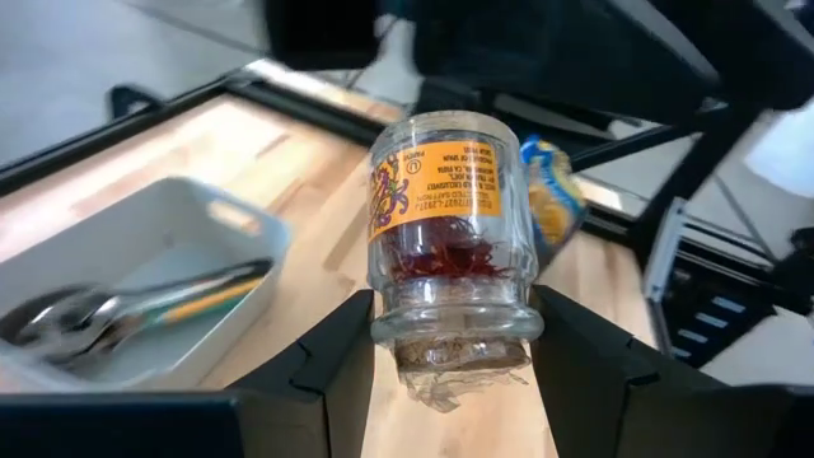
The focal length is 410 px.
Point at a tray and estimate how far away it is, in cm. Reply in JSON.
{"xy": [242, 235], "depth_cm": 40.1}
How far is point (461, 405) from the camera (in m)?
0.373
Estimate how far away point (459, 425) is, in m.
0.358
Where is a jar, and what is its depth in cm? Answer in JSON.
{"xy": [449, 229], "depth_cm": 8.8}
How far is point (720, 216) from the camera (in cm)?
303.1
